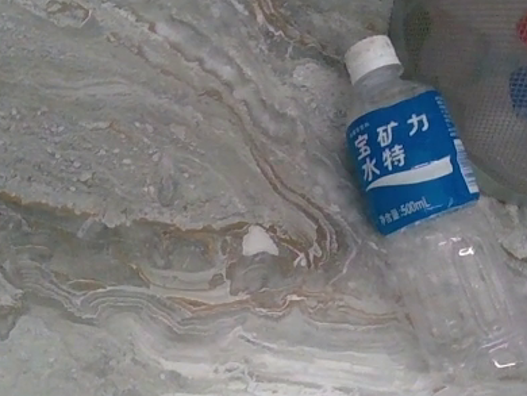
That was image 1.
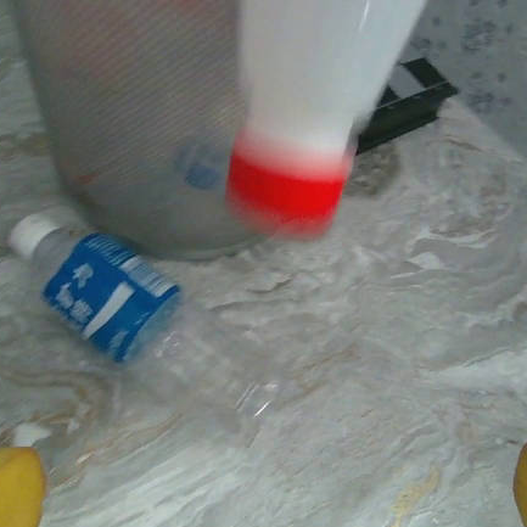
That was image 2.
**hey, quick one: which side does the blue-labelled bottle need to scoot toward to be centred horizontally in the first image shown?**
left

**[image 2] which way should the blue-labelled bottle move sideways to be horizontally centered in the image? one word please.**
right

